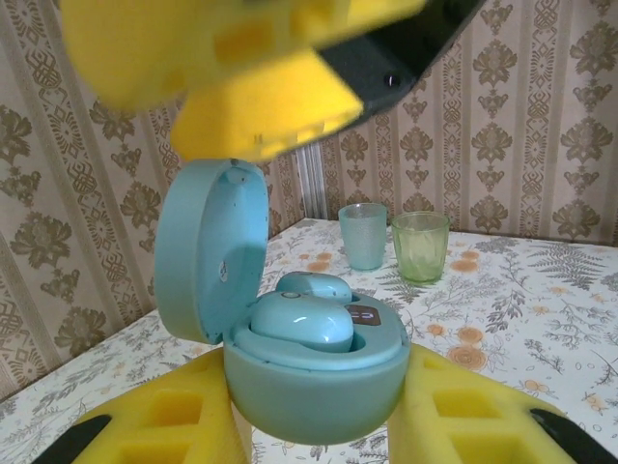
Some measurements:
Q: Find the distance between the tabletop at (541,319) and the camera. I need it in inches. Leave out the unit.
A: 17.6
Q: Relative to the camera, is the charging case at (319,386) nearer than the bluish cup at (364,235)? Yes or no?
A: Yes
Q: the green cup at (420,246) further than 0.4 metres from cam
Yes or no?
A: Yes
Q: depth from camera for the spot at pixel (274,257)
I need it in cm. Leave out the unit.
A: 71.7
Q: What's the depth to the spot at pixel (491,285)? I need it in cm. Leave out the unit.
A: 52.9
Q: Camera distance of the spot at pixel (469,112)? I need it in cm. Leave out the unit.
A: 68.0
